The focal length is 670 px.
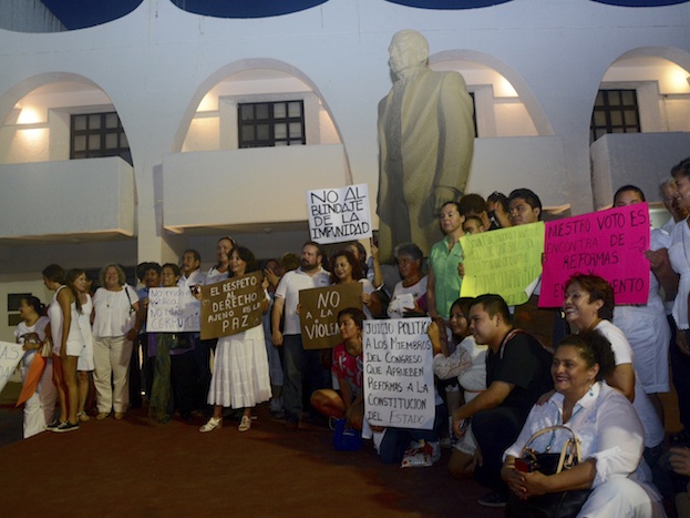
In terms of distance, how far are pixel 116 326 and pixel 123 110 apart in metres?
5.95

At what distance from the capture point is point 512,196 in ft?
15.8

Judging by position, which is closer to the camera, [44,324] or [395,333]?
[395,333]

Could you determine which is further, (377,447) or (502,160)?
(502,160)

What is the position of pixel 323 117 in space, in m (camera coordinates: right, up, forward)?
(-0.47, 3.16, 14.82)

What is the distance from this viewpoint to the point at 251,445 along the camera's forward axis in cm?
560

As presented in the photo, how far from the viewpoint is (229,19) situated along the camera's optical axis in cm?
1220

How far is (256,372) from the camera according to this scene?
6357 millimetres

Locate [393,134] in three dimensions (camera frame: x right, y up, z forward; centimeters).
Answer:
(50, 126, 674)

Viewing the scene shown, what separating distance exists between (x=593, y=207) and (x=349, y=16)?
556 centimetres

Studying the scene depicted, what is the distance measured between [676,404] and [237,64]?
30.3 feet

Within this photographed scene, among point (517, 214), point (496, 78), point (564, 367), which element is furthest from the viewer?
point (496, 78)

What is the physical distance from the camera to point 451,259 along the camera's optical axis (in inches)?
198

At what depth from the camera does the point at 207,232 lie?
13.4 m

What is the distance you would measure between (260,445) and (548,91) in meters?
8.89

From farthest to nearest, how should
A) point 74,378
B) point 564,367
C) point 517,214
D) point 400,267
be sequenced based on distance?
point 74,378
point 400,267
point 517,214
point 564,367

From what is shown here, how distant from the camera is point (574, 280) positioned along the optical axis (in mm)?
3493

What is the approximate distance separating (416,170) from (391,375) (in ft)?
8.05

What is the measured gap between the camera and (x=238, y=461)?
5044mm

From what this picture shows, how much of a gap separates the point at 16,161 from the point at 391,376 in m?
13.1

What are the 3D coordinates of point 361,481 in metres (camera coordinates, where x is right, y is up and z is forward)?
(0.11, -1.45, 4.32)

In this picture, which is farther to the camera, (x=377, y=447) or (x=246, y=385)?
(x=246, y=385)

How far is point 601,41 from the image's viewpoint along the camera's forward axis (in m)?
12.0
